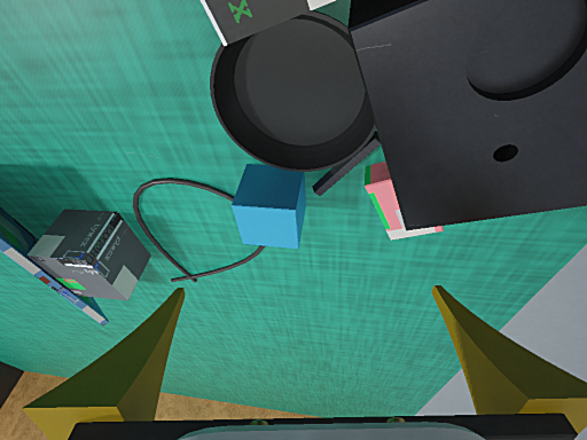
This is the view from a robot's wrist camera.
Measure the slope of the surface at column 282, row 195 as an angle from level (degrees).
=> 90°
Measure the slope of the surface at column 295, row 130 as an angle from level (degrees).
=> 0°
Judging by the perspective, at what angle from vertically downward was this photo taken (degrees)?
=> 51°
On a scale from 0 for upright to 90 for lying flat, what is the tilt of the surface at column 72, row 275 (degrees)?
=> 90°
